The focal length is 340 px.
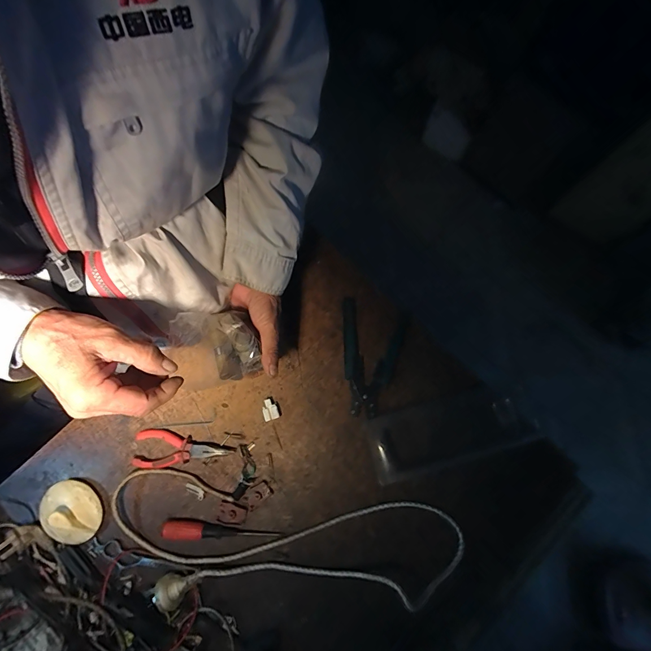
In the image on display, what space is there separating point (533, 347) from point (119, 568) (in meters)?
1.30

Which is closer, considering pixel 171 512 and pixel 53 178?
pixel 53 178

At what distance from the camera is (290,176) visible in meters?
0.37

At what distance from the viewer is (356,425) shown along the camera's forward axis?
1.635 feet

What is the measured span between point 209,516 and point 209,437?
107 mm

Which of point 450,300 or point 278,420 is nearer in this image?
point 278,420

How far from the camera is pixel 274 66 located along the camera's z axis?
0.30 meters

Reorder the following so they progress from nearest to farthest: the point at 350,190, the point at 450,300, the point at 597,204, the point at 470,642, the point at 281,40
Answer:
1. the point at 281,40
2. the point at 470,642
3. the point at 597,204
4. the point at 450,300
5. the point at 350,190

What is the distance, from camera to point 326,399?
509mm

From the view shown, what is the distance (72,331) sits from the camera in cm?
27.6

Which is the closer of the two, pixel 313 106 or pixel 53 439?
pixel 313 106

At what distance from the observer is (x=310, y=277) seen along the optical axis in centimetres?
55.0

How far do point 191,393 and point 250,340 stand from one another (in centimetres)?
19.1

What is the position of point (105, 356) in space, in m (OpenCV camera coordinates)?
(-0.185, 0.026, 0.284)

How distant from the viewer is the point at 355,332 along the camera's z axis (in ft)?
1.73

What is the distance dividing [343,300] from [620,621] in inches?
51.37

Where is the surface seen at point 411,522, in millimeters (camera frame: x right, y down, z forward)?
(119, 271, 464)

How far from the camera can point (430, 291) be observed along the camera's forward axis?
1505 millimetres

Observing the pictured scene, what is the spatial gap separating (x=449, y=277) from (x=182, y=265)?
50.22 inches

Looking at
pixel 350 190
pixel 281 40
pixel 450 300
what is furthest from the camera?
pixel 350 190

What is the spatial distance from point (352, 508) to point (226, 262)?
14.60 inches

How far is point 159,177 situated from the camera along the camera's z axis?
243 mm

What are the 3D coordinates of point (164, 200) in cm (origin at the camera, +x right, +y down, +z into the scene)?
(-12.6, -9.8, 26.5)
